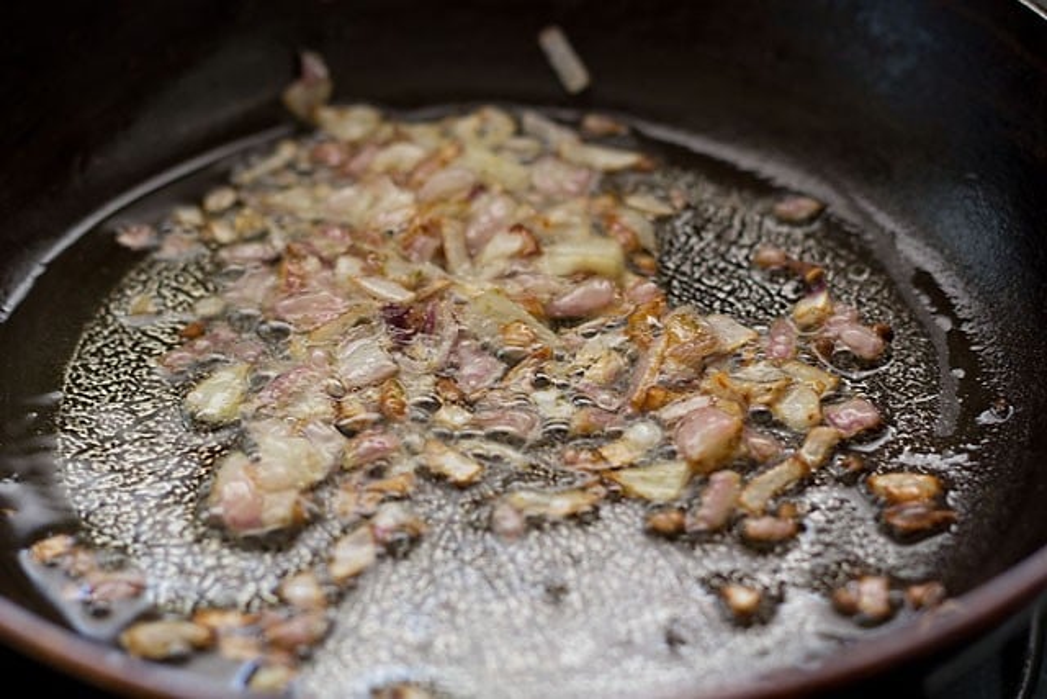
Query: Which one is farther, camera-wise: the browned onion piece at (707, 437) or the spot at (779, 36)?
Result: spot at (779, 36)
Query: Please report the distance between the lens and the spot at (197, 4). (Unit: m)
Result: 0.411
Query: The spot at (786, 110) or the onion piece at (553, 501): which one is nearer the camera?
Result: onion piece at (553, 501)
Query: Is the chopped onion at (653, 480) set back farther from the camera than the spot at (630, 164)? (Y/N)
Result: N
Query: How far is the onion piece at (553, 501) away from the spot at (197, 4) in m?
Result: 0.155
Query: How far is it from the browned onion piece at (707, 437) over to the chopped onion at (653, 480) in m?
Result: 0.012
